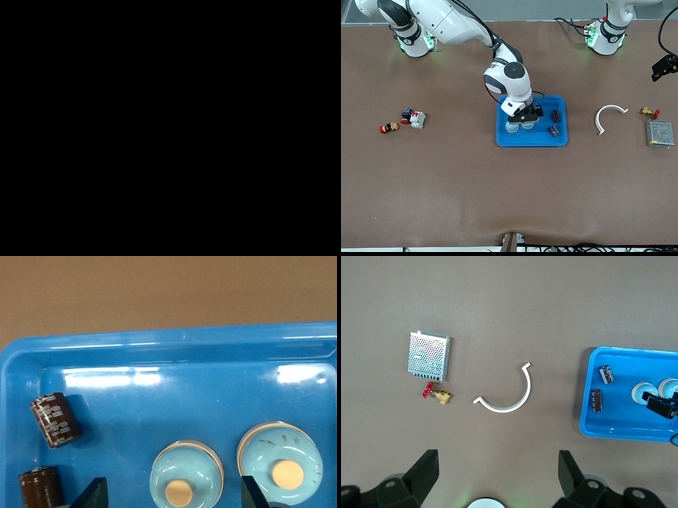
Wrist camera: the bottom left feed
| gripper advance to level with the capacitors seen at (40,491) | 0.042 meters |
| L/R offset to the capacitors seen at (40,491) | 0.127 meters to the left |
